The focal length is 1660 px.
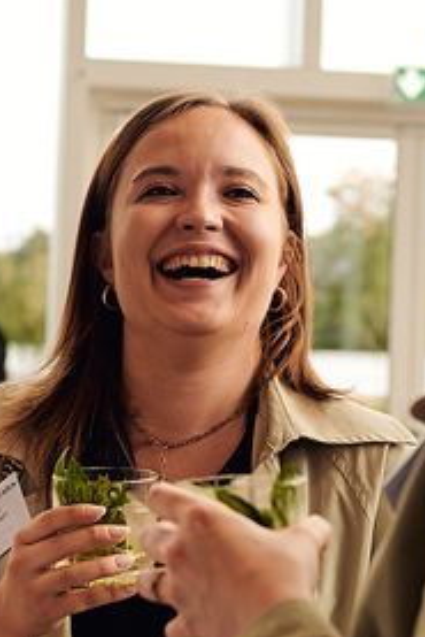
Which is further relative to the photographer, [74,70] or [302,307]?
[74,70]

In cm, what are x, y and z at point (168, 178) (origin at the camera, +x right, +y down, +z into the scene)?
(-5, -17, 201)

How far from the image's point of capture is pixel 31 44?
8247 mm

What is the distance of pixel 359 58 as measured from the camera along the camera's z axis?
28.0 feet

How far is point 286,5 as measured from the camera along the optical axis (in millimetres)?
8592

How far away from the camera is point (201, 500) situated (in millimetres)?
1094

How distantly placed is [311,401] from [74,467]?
18.2 inches

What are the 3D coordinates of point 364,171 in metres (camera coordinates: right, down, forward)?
(0.77, -0.74, 8.56)

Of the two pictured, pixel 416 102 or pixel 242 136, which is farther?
pixel 416 102

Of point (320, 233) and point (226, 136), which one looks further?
point (320, 233)

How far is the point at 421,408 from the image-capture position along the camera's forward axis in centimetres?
114

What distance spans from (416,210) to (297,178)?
6.53m

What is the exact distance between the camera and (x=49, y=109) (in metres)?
8.28

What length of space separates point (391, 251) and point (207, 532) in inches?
298

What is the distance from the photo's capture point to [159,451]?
1990 millimetres

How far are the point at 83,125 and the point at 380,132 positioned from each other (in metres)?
1.52

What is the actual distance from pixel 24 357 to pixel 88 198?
6.09 meters

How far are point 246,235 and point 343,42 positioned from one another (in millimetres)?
6697

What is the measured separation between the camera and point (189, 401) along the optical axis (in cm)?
201

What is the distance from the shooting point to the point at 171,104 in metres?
2.06

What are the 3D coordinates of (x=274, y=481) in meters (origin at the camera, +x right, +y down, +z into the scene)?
(0.05, 0.13, 1.30)
